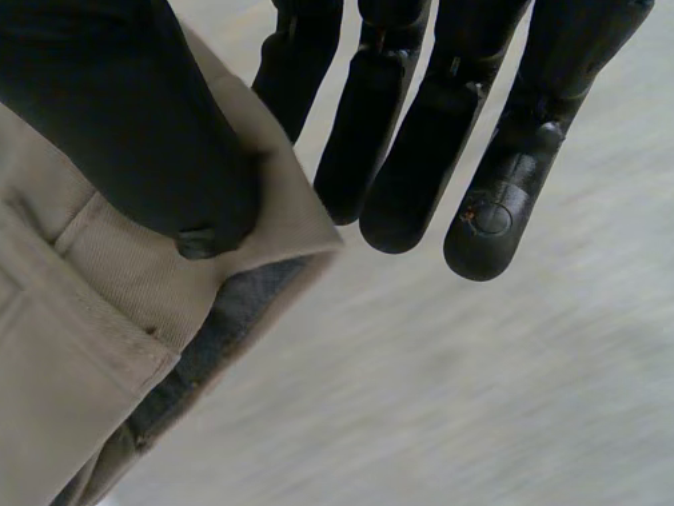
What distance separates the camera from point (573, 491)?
0.50 m

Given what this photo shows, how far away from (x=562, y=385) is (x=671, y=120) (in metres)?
0.32

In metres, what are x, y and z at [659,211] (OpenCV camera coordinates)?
(0.344, -0.044, 0.571)

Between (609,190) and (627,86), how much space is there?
0.13 m

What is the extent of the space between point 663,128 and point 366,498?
0.52 metres

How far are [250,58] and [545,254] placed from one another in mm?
439

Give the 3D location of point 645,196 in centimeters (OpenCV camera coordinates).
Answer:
(33.2, -6.0, 57.7)

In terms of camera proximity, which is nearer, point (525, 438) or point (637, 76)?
point (525, 438)

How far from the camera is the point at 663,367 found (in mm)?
524

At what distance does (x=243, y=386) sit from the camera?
566 mm

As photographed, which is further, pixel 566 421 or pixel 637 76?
pixel 637 76

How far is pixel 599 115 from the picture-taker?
0.61 meters

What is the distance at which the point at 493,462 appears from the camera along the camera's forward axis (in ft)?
1.69

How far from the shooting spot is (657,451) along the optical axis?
19.79 inches

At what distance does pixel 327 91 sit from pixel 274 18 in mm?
138

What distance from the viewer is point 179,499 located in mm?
538

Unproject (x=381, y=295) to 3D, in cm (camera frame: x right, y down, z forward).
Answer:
(4.8, 4.7, 57.8)

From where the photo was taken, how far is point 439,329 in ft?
1.84

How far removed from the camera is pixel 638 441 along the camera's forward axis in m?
0.51

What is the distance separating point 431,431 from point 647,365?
0.734ft
